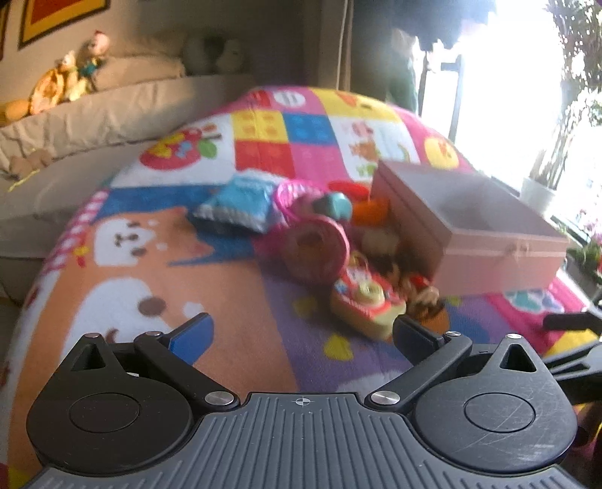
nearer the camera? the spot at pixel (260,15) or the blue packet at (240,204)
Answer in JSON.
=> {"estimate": "blue packet at (240,204)"}
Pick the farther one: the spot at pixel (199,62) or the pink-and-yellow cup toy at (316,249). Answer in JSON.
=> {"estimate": "spot at pixel (199,62)"}
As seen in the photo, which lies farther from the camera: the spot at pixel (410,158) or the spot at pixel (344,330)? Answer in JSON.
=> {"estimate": "spot at pixel (410,158)"}
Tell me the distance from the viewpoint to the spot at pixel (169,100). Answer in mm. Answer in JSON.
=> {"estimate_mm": 976}
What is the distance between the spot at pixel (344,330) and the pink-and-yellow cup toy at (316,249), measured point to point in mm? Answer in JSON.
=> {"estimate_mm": 66}
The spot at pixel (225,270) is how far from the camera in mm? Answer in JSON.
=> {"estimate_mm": 240}
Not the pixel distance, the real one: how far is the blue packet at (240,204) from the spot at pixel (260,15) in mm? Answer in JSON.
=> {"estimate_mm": 1320}
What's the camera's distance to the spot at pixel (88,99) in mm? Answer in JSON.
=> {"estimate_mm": 858}
